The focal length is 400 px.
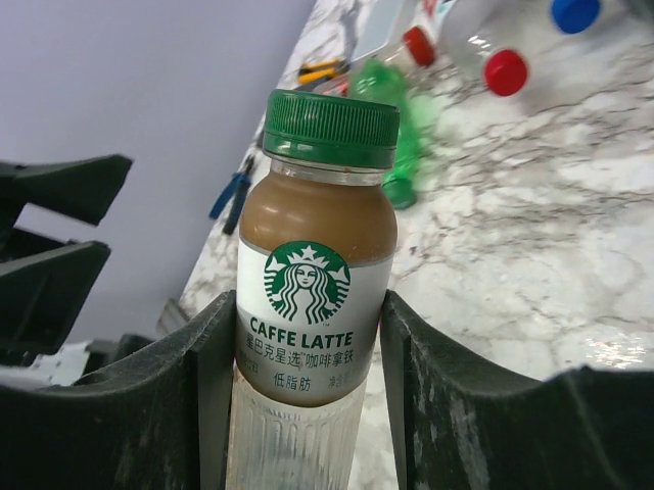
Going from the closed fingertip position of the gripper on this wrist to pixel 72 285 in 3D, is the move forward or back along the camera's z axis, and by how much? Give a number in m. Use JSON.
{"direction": "forward", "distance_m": 0.088}

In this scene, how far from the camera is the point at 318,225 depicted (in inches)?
4.24

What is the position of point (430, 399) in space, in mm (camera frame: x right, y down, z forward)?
(21, 32, 83)

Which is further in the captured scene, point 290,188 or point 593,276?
point 593,276

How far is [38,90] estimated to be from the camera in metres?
0.633

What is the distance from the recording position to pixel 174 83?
0.740 metres

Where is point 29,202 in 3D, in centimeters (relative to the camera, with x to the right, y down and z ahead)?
(-22.8, -3.4, 30.0)

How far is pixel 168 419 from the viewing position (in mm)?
77

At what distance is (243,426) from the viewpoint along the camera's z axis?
13.6cm

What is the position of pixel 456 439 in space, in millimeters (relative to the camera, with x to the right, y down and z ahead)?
(21, 32, 67)

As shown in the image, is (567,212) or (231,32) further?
(231,32)

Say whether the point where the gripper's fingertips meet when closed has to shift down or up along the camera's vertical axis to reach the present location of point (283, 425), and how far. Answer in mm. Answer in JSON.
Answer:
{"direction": "down", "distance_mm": 38}

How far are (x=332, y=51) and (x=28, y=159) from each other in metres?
0.525

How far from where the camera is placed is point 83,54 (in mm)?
656

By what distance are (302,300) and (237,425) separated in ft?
0.197

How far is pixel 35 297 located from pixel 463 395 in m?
0.259

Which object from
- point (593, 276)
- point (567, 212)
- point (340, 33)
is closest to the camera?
point (593, 276)

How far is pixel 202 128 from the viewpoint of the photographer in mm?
781

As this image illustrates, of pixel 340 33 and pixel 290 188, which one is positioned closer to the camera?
pixel 290 188

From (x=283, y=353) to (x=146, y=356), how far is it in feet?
0.137

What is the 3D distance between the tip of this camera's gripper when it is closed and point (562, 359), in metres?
0.175

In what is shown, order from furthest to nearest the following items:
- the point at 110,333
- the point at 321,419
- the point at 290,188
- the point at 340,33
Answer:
the point at 110,333 → the point at 340,33 → the point at 321,419 → the point at 290,188

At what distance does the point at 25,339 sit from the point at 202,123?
2.035 ft

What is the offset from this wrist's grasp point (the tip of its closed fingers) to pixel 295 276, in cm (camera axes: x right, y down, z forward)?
(-0.4, -1.2, -3.9)

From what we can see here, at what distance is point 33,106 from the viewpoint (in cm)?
63.2

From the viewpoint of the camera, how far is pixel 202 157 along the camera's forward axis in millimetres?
792

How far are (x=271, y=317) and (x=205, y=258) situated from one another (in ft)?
2.163
